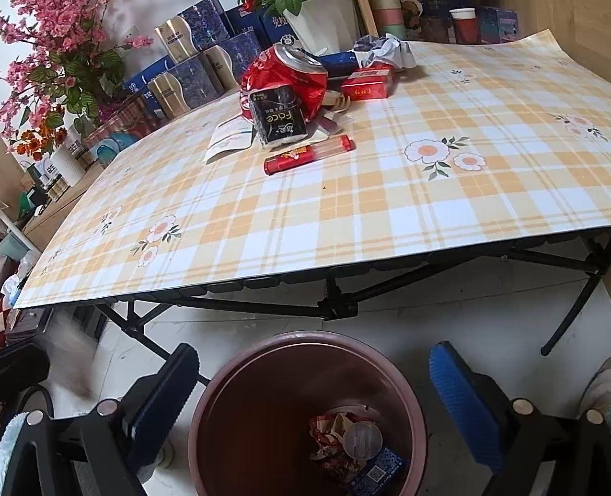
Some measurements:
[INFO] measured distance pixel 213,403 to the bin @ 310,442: 8.2 inches
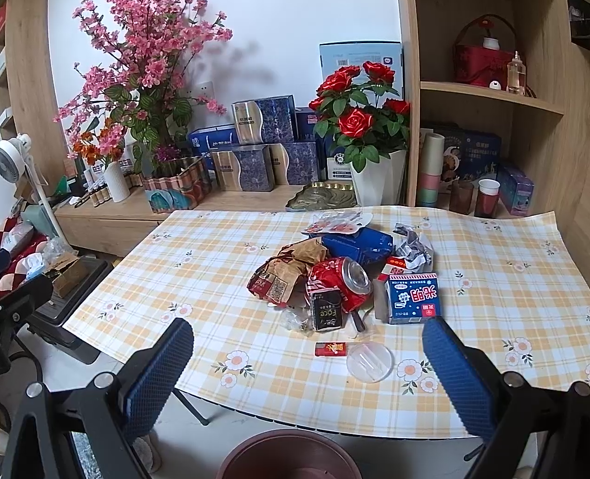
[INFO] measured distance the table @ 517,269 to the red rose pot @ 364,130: 18.5 inches
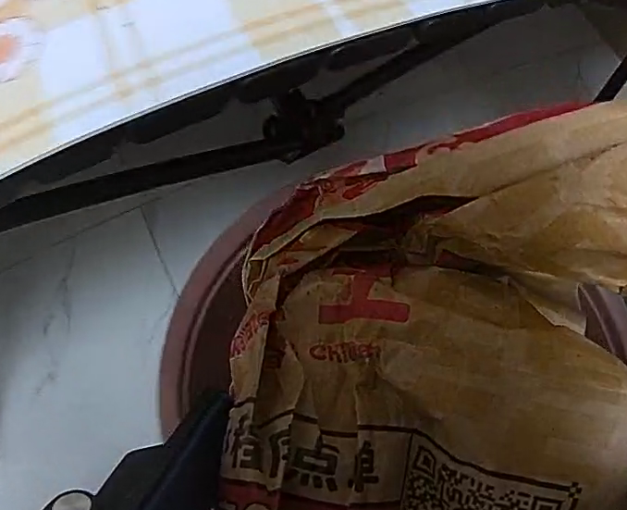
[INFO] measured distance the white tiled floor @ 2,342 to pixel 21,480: 6.2 inches
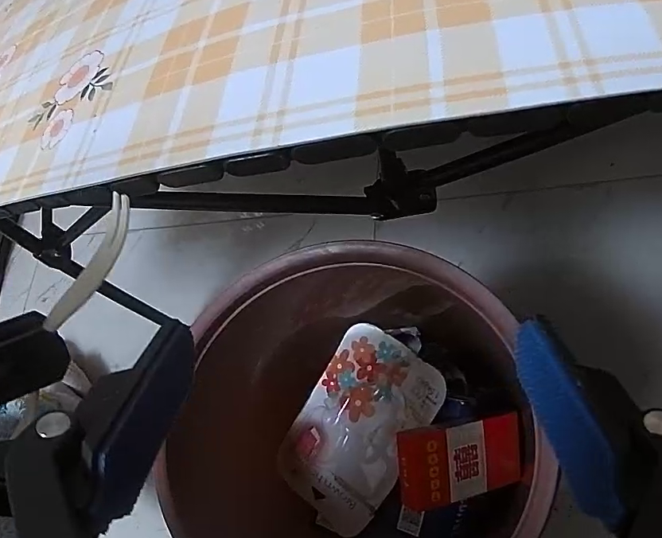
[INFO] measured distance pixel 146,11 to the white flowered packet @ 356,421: 13.0 inches
